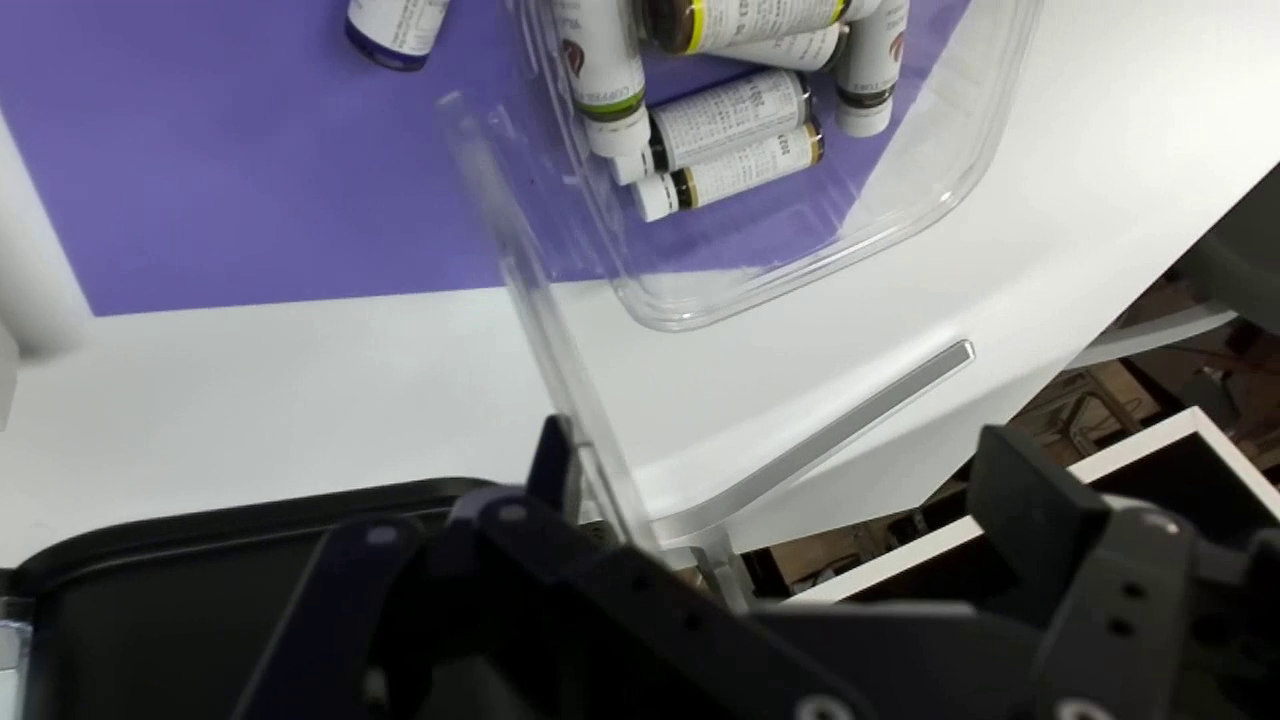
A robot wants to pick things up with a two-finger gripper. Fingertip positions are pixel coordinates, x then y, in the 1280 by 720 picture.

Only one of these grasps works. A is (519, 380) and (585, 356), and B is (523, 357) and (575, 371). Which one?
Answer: A

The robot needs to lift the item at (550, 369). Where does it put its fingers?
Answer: [[524, 379], [581, 359]]

